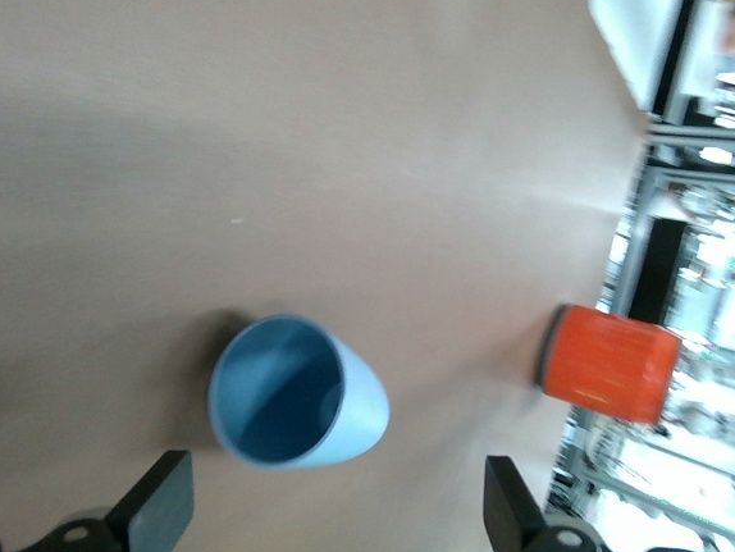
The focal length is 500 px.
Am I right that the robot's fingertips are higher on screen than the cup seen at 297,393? No.
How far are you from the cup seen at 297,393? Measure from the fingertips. About 149 mm straight-line.
